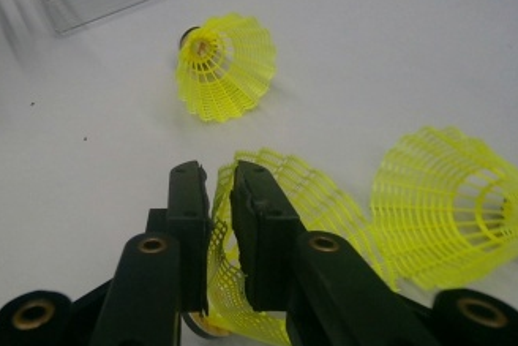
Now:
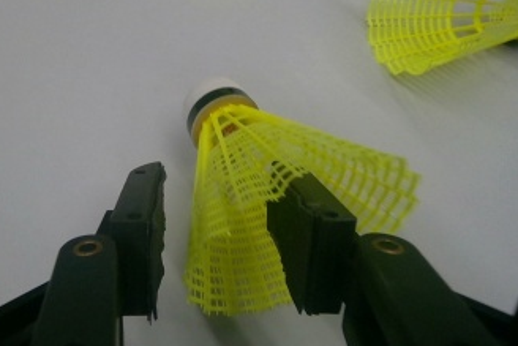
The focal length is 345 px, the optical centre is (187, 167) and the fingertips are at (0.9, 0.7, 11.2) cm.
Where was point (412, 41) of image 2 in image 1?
[417, 234]
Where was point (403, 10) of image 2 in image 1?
[404, 200]
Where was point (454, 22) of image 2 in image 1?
[455, 217]
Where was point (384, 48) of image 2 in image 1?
[389, 239]
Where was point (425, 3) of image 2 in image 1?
[425, 196]
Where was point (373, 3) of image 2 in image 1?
[375, 193]
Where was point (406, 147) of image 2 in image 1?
out of view
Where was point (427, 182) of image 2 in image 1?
out of view
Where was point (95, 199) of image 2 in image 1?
out of view
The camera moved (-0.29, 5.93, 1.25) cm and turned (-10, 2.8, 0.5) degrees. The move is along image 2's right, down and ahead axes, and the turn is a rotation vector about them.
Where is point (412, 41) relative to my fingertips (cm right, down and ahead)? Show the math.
Match in image 1: (417, 234)
Lens distortion: small
With the camera's turn undone = (417, 234) rotated by (10, -2.8, -0.5) degrees = (390, 170)
Parallax in y = 170 − 41 = 129 px
Pixels from centre = 170 − 167 = 3 px
Depth = (focal length × move down − pixels from centre × move ahead) ÷ parallax = (345 × 5.93 − 3 × 1.25) ÷ 129 = (2045.85 − 3.75) ÷ 129 = 2042.1 ÷ 129 = 15.8 cm
Right of the camera ≈ 10.4 cm
Down from the camera ≈ -5.9 cm
From the fingertips = (right, down, depth) − fingertips = (10.4, -5.9, 15.8) − (0.9, 0.7, 11.2) = (9.5, -6.6, 4.6) cm
Would the fingertips close on that exact spot? no
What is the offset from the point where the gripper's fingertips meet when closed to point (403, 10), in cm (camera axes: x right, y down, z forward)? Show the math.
Match in image 1: (404, 200)
Lens distortion: small
With the camera's turn undone = (404, 200) rotated by (10, -2.8, -0.5) degrees = (381, 138)
Parallax in y = 138 − 10 = 128 px
Pixels from centre = 138 − 167 = -29 px
Depth = (focal length × move down − pixels from centre × move ahead) ÷ parallax = (345 × 5.93 − (-29) × 1.25) ÷ 128 = (2045.85 − (-36.25)) ÷ 128 = 2082.1 ÷ 128 = 16.3 cm
Right of the camera = (x − centre x) × depth ÷ focal length = (403 − 187) × 16.3 ÷ 345 = 10.2 cm
Down from the camera = (y − centre y) × depth ÷ focal length = (10 − 167) × 16.3 ÷ 345 = -7.4 cm
From the fingertips = (right, down, depth) − fingertips = (10.2, -7.4, 16.3) − (0.9, 0.7, 11.2) = (9.3, -8.1, 5.1) cm
Would the fingertips close on that exact spot? no
